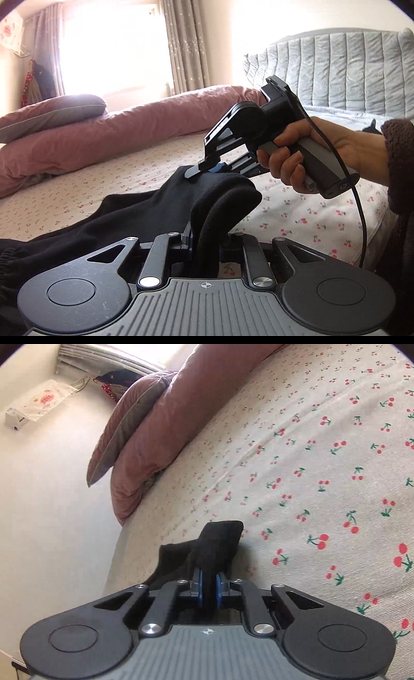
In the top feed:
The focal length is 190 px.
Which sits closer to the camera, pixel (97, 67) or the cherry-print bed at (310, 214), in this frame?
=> The cherry-print bed at (310, 214)
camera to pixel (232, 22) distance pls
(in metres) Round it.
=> 1.77 metres
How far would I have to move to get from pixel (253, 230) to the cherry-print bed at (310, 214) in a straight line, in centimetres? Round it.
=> 9 centimetres
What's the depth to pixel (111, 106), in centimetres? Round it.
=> 213 centimetres
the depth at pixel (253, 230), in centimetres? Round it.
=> 24 centimetres
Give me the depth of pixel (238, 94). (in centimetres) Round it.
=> 97 centimetres
